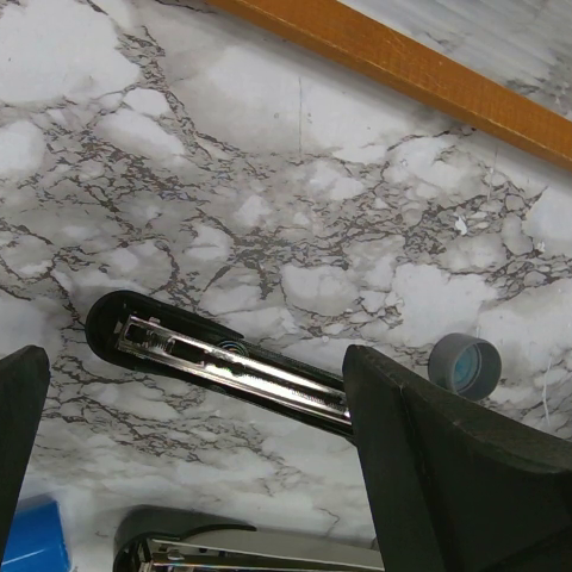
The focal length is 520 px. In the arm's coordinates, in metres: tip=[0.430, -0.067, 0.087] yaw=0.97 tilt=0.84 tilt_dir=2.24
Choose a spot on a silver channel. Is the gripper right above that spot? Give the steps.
Silver channel: at (286, 387)
Where the gripper would land: (163, 333)
Offset right in the picture ≈ 0.050 m
Offset up in the picture ≈ -0.025 m
Picture right, in the arm's axes = (cos(yaw), sin(yaw)) = (cos(0.97), sin(0.97)) = (0.565, 0.825)
Picture up, in the arm's axes = (-sin(yaw), cos(yaw)) = (-0.825, 0.565)
Move = offset right * picture right + offset up * picture up = 0.050 * (0.565, 0.825) + (-0.025) * (-0.825, 0.565) = (0.049, 0.027) m
Target = tip + move = (0.430, -0.067) + (0.049, 0.027) = (0.479, -0.040) m
Length of the move = sqrt(0.049^2 + 0.027^2) = 0.056 m
Lined up (within 0.02 m)? 0.056 >= 0.02, so no
